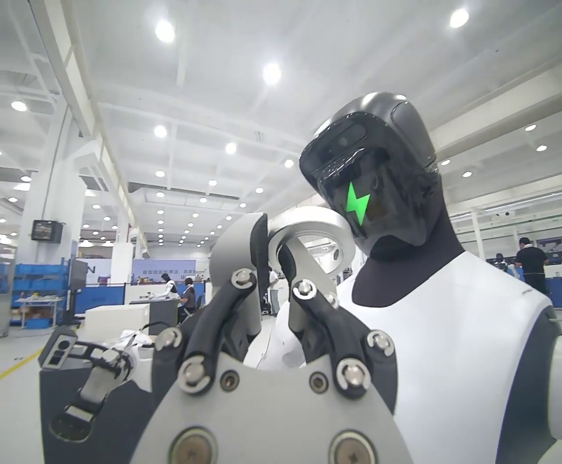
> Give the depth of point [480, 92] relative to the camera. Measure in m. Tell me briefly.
Relative to the camera, point [480, 92] sits at a depth of 3.79 meters.
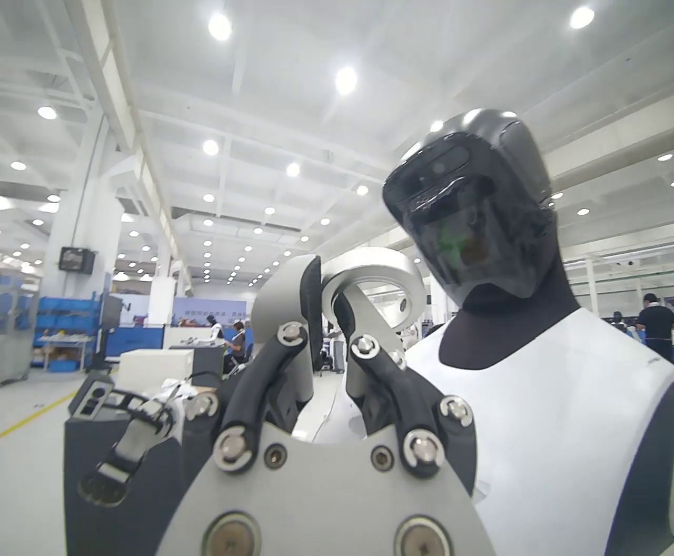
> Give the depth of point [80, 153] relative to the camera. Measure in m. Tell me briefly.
Relative to the camera, point [80, 153] sits at a depth of 4.19 meters.
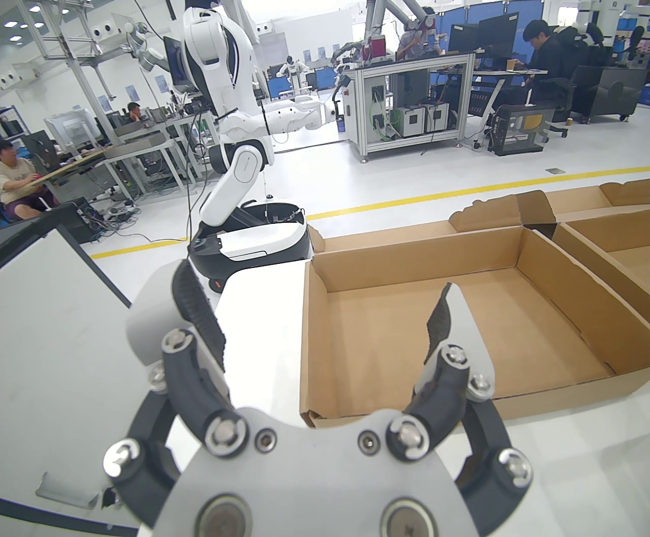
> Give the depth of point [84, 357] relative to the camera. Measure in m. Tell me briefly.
Relative to the camera, point [84, 357] sits at a depth of 0.39 meters.
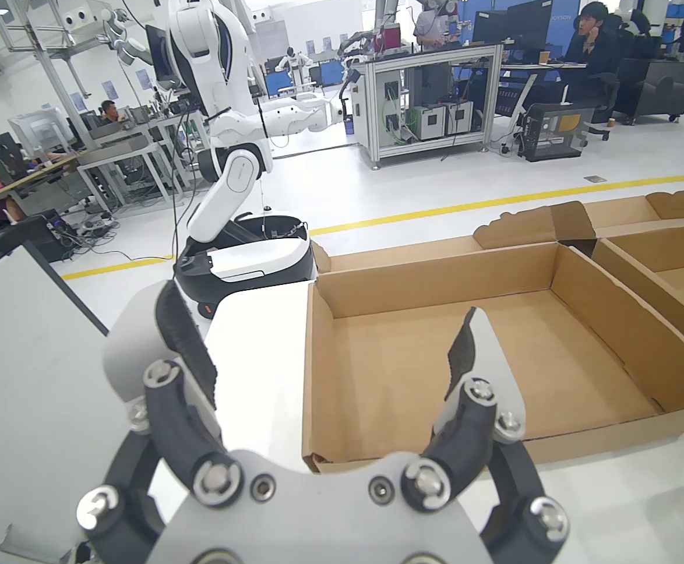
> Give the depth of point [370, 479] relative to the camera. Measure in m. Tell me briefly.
Relative to the camera, point [370, 479] sits at a depth of 0.06 meters.
